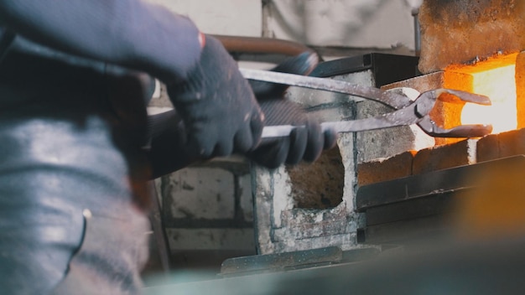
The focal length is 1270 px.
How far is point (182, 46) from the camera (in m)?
1.615
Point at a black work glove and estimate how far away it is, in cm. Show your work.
Position in the image: (217, 106)
Edge pixels: (205, 37), (228, 154)
Span in the image = √((228 − 205)² + (154 − 37)²) = 119 px
Actual span ≈ 15.6 cm
Depth = focal length × actual span ÷ span in the image = 1270 × 15.6 ÷ 119 = 166.5 cm
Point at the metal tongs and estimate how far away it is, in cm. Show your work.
Position in the image: (382, 96)
Edge pixels: (241, 71), (490, 126)
Span in the image = √((490 − 241)² + (126 − 71)²) = 255 px
Actual span ≈ 43.7 cm
Depth = focal length × actual span ÷ span in the image = 1270 × 43.7 ÷ 255 = 217.6 cm
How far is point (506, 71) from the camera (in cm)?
274.1
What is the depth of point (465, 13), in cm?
266.6
